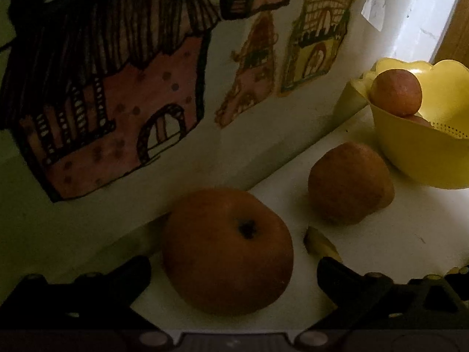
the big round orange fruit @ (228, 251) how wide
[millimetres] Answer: 66 millimetres
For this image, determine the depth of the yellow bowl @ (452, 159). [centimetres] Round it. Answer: 19 centimetres
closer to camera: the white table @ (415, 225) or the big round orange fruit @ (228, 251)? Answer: The big round orange fruit
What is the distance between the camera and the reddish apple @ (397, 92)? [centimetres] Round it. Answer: 24 centimetres
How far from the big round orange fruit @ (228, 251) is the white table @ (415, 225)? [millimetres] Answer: 215 millimetres
